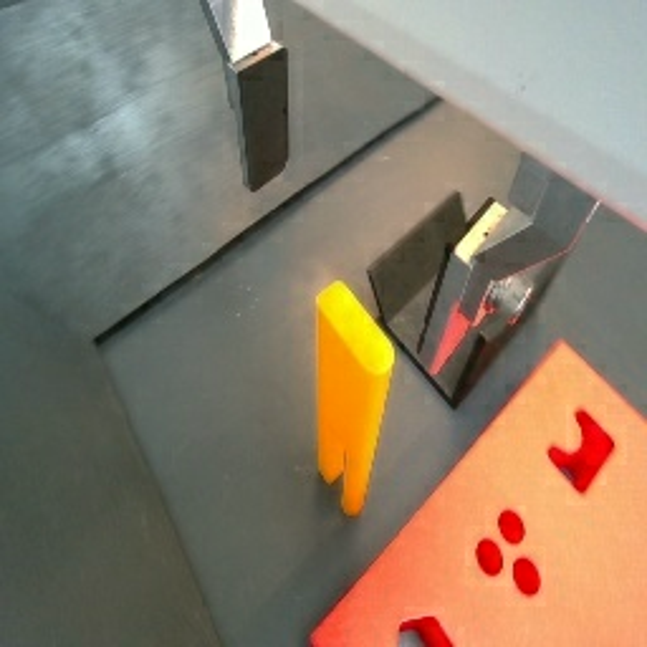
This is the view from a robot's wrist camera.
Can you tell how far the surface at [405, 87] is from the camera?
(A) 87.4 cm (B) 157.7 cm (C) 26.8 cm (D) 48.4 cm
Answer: D
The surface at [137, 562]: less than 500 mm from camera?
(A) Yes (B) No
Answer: A
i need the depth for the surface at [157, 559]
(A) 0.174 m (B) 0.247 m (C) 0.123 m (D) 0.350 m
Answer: B
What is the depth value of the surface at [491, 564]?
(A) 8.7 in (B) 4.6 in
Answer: A
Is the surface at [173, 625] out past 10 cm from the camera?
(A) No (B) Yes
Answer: B
